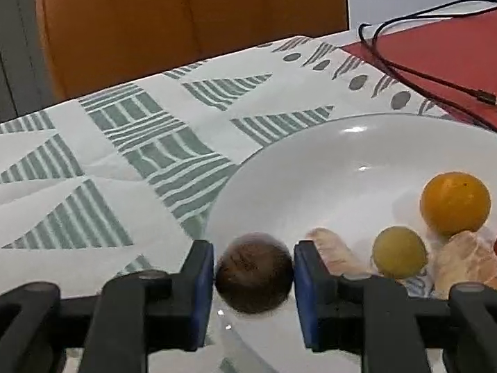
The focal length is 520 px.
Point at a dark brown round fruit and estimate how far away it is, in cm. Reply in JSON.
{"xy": [253, 272], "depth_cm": 13.2}
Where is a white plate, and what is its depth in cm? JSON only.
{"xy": [400, 146], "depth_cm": 31.4}
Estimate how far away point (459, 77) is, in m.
0.461
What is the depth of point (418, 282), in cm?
25.1
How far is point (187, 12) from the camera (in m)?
0.755
